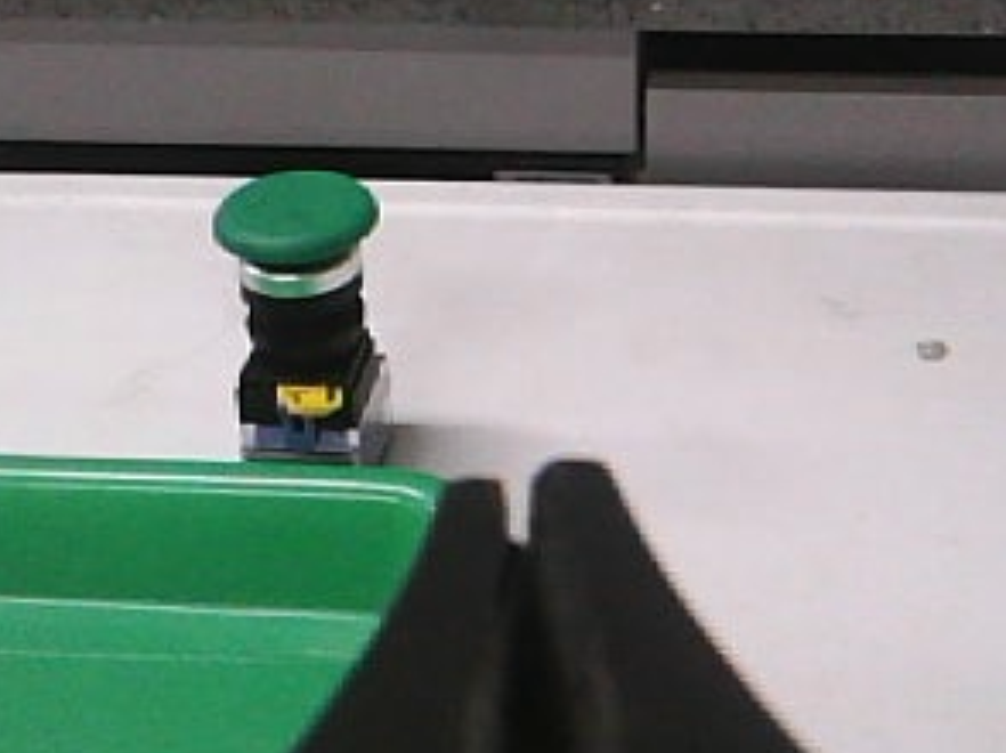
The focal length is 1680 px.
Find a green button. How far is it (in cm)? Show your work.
Location: (289, 220)
Opposite edges: (217, 220), (374, 220)
Size in the image = 374 - 217 = 157 px
Real size: about 3.6 cm
Depth = focal length * real size / size in the image = 1680 * 3.6 / 157 = 38.5 cm
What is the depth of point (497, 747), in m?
0.080
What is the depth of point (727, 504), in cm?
41.0
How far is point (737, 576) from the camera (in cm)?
38.7
